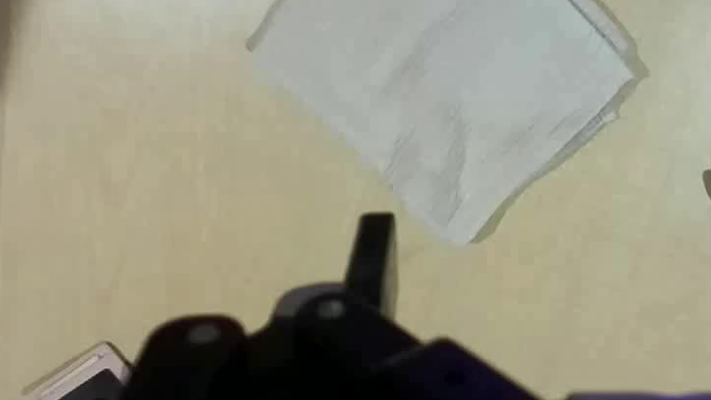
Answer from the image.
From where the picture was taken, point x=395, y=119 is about 52.5 cm away.
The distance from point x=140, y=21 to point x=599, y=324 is 42.0 cm.
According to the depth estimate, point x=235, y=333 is 11.4 cm from the camera.
